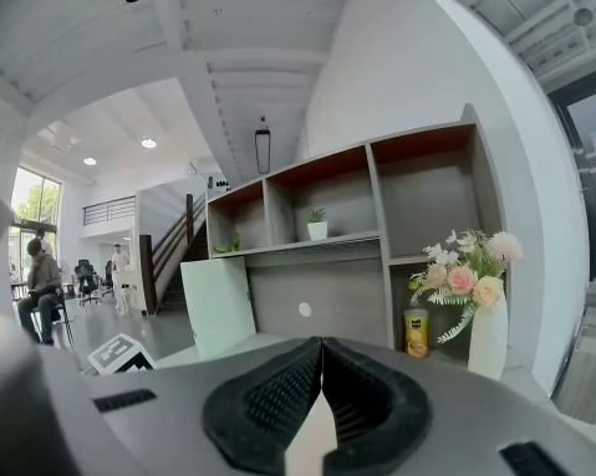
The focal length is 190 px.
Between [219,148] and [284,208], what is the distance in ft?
8.850

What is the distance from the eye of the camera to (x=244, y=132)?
257.3 centimetres

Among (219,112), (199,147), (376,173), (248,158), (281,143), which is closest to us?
(376,173)

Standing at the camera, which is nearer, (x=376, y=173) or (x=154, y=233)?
(x=376, y=173)

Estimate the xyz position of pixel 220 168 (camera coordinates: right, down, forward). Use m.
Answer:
(-1.368, -1.219, 3.152)

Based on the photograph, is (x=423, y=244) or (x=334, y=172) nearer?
(x=423, y=244)

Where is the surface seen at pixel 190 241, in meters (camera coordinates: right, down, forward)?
(-2.603, 0.070, 4.333)

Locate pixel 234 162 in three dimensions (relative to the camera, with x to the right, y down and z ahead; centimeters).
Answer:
(-120.0, -140.9, 335.9)

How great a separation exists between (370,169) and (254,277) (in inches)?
22.96

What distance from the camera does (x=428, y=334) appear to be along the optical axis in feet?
1.264

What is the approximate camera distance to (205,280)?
1.962 ft

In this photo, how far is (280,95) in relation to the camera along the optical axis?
6.381 ft

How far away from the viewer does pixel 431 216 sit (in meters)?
0.415

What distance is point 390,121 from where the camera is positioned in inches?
27.60

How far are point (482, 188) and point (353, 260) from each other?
38.6 centimetres

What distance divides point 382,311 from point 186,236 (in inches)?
186.47

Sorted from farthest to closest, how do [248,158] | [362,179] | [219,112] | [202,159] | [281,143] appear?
[202,159]
[248,158]
[281,143]
[219,112]
[362,179]

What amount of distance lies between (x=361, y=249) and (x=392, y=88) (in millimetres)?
743

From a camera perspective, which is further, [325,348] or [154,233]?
[154,233]

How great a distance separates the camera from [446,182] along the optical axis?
391 millimetres

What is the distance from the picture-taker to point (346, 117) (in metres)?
1.122

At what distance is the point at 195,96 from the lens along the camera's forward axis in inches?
63.41

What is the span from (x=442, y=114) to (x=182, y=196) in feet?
16.499
